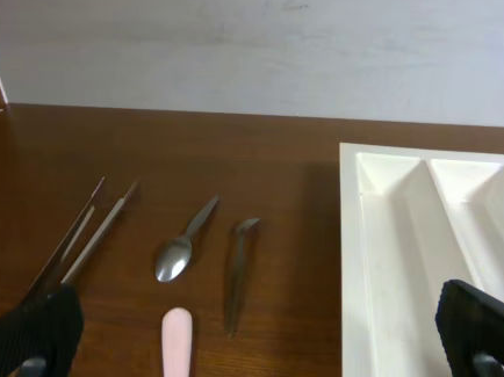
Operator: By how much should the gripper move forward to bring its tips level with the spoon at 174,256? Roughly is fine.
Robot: 196 mm
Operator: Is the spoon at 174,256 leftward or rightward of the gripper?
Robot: Left
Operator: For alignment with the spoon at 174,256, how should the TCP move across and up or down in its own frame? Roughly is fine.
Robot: 78 mm left, 146 mm down
